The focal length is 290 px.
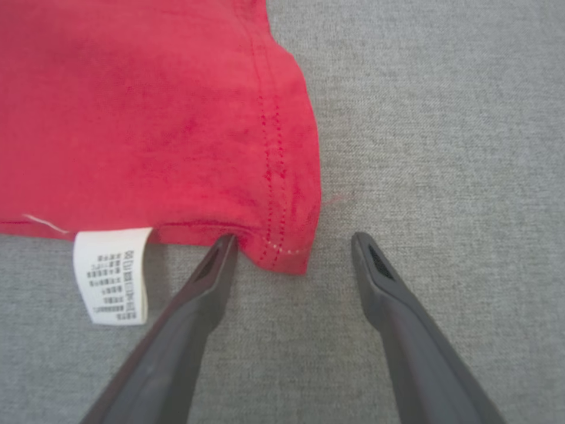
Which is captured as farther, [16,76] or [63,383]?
[16,76]

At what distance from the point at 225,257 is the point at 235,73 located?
69 millimetres

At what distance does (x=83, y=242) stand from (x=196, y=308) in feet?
0.17

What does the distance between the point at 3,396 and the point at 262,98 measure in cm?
13.9

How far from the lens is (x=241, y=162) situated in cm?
10.3

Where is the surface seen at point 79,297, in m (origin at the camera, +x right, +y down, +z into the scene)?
(-0.073, 0.031, 0.105)

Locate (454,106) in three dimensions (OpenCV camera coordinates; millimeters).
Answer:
(72, -45, 118)

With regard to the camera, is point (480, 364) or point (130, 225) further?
point (130, 225)

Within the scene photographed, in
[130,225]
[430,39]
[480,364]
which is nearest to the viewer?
[480,364]

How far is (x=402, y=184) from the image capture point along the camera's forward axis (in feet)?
0.35

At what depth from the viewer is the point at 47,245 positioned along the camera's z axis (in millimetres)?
112

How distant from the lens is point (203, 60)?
0.12 metres

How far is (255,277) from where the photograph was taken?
0.10 metres

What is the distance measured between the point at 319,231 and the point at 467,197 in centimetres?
5.8

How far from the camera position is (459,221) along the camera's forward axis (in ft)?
0.33

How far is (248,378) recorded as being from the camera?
9.2cm

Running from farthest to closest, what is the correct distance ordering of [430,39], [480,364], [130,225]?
[430,39] > [130,225] > [480,364]

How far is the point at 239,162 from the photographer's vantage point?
0.10 meters

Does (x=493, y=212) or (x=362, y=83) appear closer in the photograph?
(x=493, y=212)

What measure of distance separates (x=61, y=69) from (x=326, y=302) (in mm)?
140

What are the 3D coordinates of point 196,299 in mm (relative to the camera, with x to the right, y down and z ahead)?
(-23, 24, 78)

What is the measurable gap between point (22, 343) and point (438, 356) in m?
0.14

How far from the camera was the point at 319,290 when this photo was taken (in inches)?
3.86
